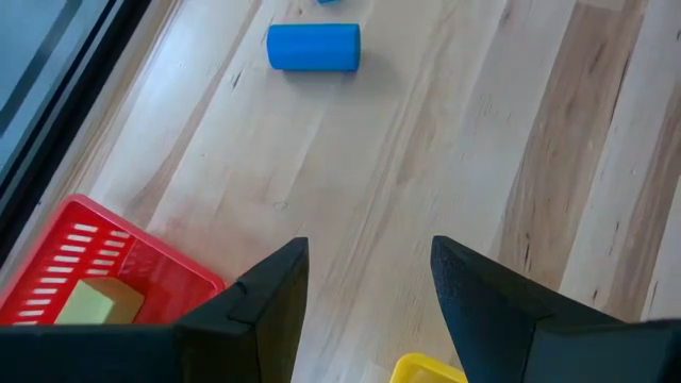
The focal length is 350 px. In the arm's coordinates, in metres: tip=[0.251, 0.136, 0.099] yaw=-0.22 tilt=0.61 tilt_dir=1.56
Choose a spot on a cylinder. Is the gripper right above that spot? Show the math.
Cylinder: at (314, 47)
Where the gripper would land: (385, 268)
Error right in the image: about -0.042 m
Error up in the image: about 0.144 m
Image right, in the arm's axes = (cos(yaw), sin(yaw)) = (cos(-0.22), sin(-0.22)) = (0.976, -0.218)
Image up, in the arm's axes = (-sin(yaw), cos(yaw)) = (0.218, 0.976)
Move = error right * image right + error up * image up = -0.042 * (0.976, -0.218) + 0.144 * (0.218, 0.976) = (-0.010, 0.150) m
New position = tip + move = (0.251, 0.136) + (-0.010, 0.150) = (0.241, 0.286) m
Length of the move = sqrt((-0.010)^2 + 0.150^2) = 0.150 m
Lined up (within 0.02 m)? 0.150 >= 0.02, so no
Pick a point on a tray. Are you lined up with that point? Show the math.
Tray: at (101, 265)
Where the gripper would land: (385, 268)
Error right in the image: about -0.190 m
Error up in the image: about 0.003 m
Image right, in the arm's axes = (cos(yaw), sin(yaw)) = (cos(-0.22), sin(-0.22)) = (0.976, -0.218)
Image up, in the arm's axes = (-sin(yaw), cos(yaw)) = (0.218, 0.976)
Move = error right * image right + error up * image up = -0.190 * (0.976, -0.218) + 0.003 * (0.218, 0.976) = (-0.185, 0.044) m
New position = tip + move = (0.251, 0.136) + (-0.185, 0.044) = (0.066, 0.180) m
Length of the move = sqrt((-0.185)^2 + 0.044^2) = 0.190 m
Lined up (within 0.02 m)? 0.190 >= 0.02, so no
